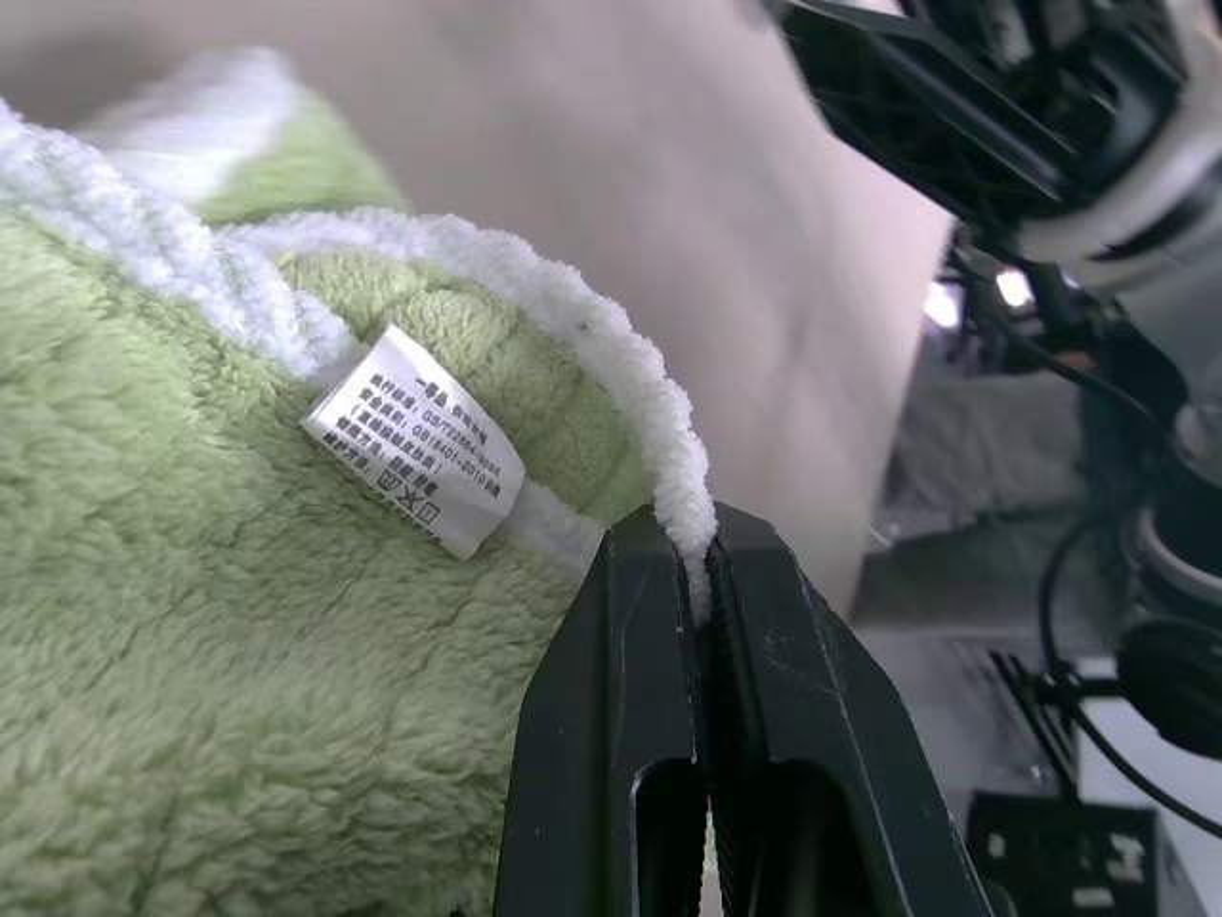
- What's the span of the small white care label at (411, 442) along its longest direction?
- Taking its longest dimension, the small white care label at (411, 442) measures about 28 mm.
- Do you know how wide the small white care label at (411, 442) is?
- To fit around the small white care label at (411, 442), the fingers should spread 18 mm.
